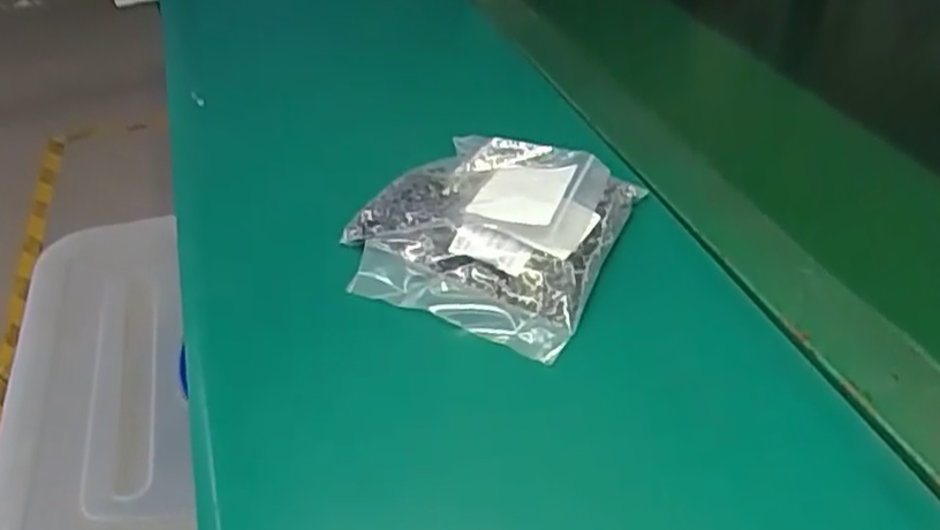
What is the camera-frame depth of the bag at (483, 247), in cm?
48.1
